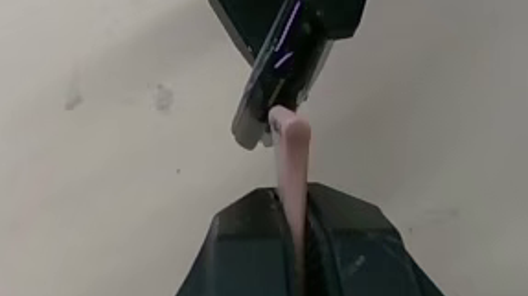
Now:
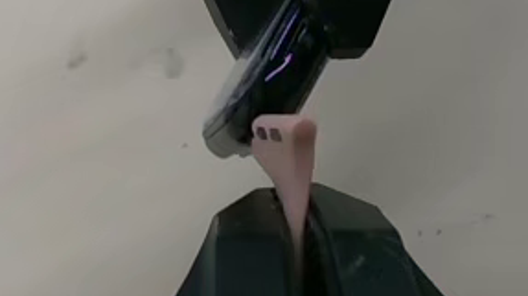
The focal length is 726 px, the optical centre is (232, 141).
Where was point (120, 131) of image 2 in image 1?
[118, 164]
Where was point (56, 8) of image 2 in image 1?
[50, 53]
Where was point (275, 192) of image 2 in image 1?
on the gripper
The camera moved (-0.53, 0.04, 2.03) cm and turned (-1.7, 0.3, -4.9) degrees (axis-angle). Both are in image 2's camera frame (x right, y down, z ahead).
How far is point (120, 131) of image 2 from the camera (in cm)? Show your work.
Match in image 1: (118, 164)
Lens distortion: small
Without the rotation = (118, 164) rotated by (1.7, -0.3, 4.9) degrees = (114, 133)
Disparity in x = 114 - 120 = -6 px, too small to triangulate
Depth by eye ≈ 26.2 cm
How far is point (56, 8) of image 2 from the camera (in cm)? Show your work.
Match in image 1: (50, 53)
Lens distortion: small
Without the rotation = (50, 53) rotated by (1.7, -0.3, 4.9) degrees = (54, 15)
Disparity in y = 15 - 8 = 7 px, too small to triangulate
Depth by eye ≈ 34.9 cm
